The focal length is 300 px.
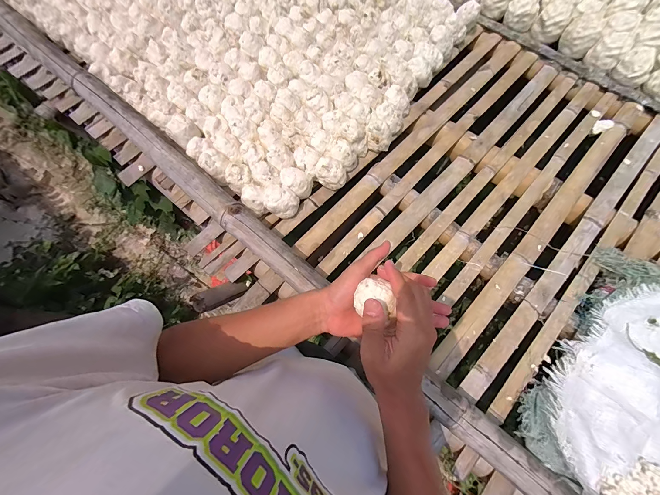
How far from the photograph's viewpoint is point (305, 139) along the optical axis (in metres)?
0.712

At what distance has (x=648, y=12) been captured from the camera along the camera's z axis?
800mm

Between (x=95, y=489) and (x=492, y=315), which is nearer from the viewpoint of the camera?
(x=95, y=489)

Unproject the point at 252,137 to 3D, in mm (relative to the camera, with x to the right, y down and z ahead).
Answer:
(-186, -265, 711)

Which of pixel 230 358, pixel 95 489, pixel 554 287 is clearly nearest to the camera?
pixel 95 489

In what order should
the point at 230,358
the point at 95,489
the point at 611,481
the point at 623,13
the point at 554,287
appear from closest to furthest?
the point at 95,489, the point at 230,358, the point at 611,481, the point at 554,287, the point at 623,13

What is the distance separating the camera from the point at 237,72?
2.524 feet

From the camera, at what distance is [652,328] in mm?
586

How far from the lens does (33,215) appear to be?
1.572 meters

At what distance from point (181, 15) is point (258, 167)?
556 mm

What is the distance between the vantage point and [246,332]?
0.381 m

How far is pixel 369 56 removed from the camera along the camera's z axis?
2.606 ft

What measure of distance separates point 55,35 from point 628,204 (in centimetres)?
153.2

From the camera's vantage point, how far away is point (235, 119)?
2.305 feet

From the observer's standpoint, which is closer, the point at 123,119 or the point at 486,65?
the point at 123,119

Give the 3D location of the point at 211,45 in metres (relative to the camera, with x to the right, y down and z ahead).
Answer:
(-0.315, -0.538, 0.788)

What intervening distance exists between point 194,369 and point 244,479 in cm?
21.2

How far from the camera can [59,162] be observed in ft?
5.245

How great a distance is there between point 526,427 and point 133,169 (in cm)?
98.6

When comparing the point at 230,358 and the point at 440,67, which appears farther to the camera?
the point at 440,67

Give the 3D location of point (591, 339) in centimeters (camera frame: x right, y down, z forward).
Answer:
(48.7, 17.1, 55.1)

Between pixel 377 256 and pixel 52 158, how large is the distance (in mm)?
2005

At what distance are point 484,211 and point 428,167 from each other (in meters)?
0.169
